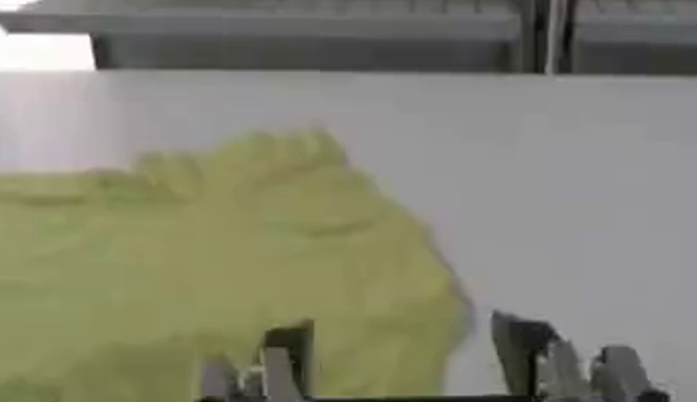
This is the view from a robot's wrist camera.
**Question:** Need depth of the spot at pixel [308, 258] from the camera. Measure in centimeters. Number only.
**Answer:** 40.3

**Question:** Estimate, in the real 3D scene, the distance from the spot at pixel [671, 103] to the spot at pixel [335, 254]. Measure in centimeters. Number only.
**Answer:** 37.4

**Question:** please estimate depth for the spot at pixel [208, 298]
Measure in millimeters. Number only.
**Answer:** 374

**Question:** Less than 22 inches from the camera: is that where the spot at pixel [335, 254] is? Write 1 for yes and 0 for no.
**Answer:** 1

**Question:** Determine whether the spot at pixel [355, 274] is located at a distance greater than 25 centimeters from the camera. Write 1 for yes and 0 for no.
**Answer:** 1

